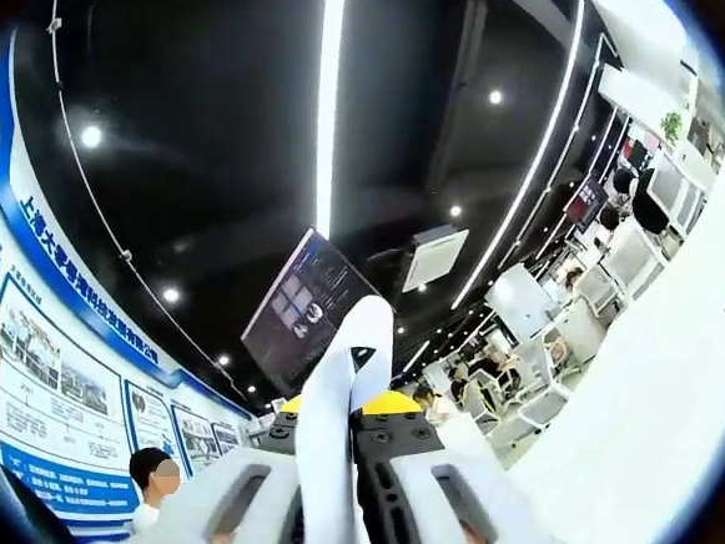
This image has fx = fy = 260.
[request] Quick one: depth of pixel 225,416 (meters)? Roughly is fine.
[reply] 3.34
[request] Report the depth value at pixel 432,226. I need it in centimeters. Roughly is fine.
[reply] 347
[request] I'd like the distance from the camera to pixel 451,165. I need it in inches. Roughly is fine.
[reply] 110
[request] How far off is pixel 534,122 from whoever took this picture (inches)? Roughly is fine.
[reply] 109
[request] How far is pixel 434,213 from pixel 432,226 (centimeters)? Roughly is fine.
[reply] 22
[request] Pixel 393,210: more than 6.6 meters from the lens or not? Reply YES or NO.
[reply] NO
